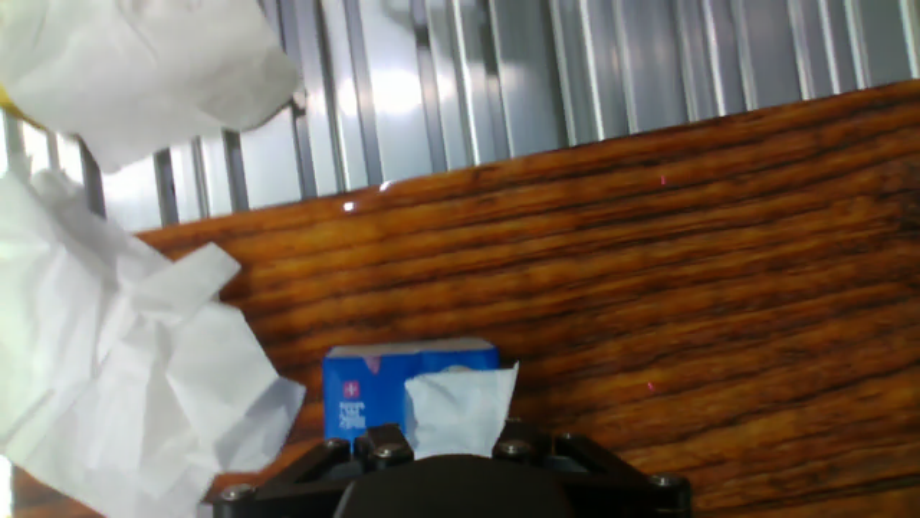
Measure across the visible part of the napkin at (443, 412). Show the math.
True size ≈ 5.1 cm
Edges: (407, 413), (507, 411)
Size in the image = √((507 − 407)² + (413 − 411)²) = 100 px
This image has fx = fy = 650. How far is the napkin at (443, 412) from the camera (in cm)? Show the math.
Depth = focal length × true size ÷ size in the image = 650 × 5.1 ÷ 100 = 33.1 cm
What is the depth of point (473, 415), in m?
0.328
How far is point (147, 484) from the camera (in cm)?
35.5
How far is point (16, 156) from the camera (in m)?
0.369
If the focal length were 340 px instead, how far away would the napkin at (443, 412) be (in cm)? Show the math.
Depth = focal length × true size ÷ size in the image = 340 × 5.1 ÷ 100 = 17.3 cm
